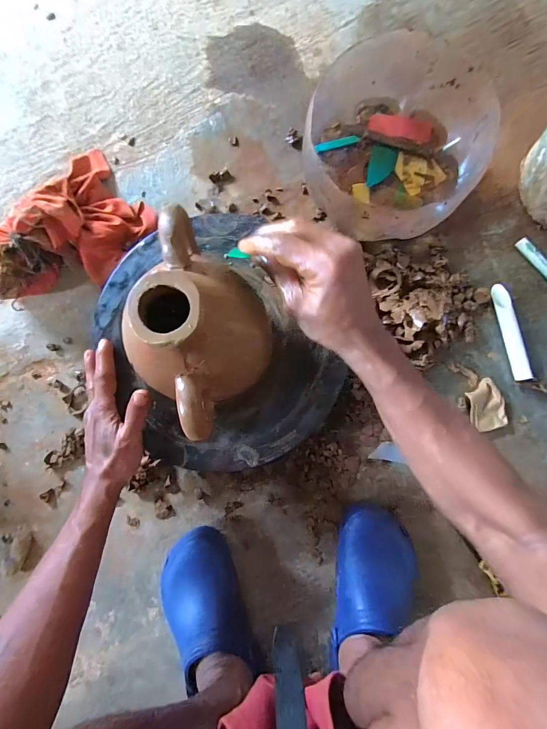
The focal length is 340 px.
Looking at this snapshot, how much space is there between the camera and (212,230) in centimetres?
47.0

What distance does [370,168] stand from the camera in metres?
0.530

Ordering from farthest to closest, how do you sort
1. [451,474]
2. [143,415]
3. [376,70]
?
[376,70] > [143,415] > [451,474]

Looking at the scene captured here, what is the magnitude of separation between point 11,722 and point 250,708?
0.198 metres

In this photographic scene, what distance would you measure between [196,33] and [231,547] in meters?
0.850

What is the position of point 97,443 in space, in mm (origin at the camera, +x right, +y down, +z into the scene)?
(-204, 92, 397)

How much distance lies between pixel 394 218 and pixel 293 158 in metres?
0.227

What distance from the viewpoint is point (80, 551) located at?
0.346 metres

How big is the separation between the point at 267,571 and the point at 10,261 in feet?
1.977

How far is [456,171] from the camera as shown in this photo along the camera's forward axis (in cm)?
51.8

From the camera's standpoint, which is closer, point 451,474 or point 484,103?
point 451,474

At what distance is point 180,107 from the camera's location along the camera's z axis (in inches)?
22.46

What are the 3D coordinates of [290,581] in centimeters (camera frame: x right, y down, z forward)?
(2.6, 33.1, 52.2)

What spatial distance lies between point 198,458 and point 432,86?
0.624 meters

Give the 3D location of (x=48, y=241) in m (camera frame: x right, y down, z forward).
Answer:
(-0.329, -0.179, 0.499)

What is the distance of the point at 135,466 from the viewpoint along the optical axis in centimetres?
39.7

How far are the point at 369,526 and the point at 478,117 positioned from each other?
1.910ft

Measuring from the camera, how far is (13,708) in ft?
0.895

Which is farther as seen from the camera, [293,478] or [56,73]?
[56,73]

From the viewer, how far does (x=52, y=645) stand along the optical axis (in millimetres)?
306

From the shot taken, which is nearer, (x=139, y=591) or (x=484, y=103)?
(x=484, y=103)

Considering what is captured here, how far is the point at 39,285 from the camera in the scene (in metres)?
0.532

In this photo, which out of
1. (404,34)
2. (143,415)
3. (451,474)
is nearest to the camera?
(451,474)
